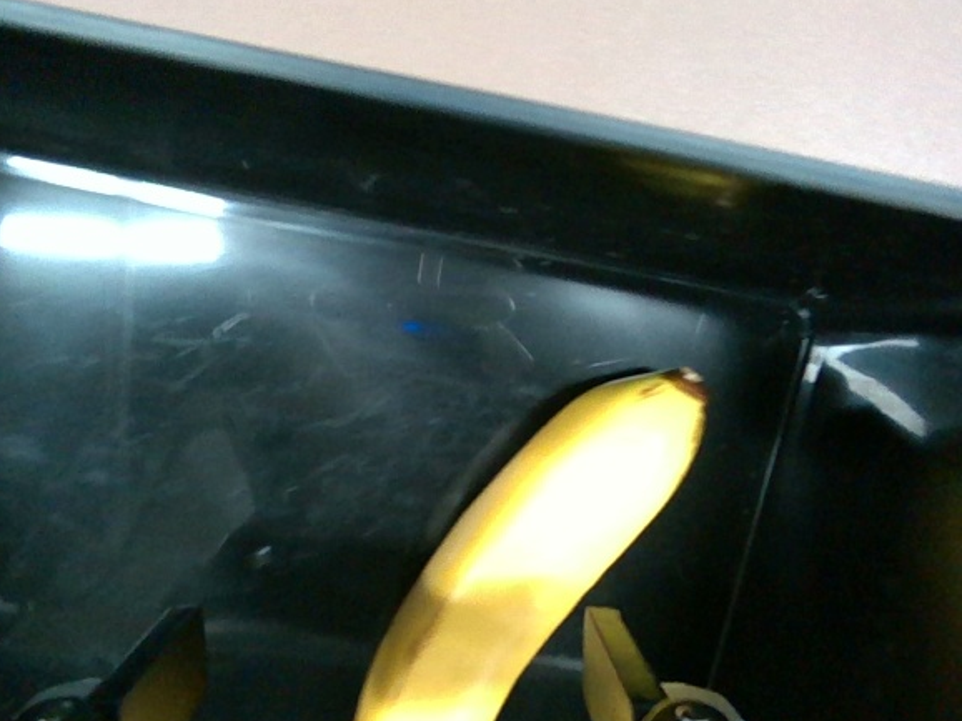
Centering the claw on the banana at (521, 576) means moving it 32 mm to the right and 17 mm up.
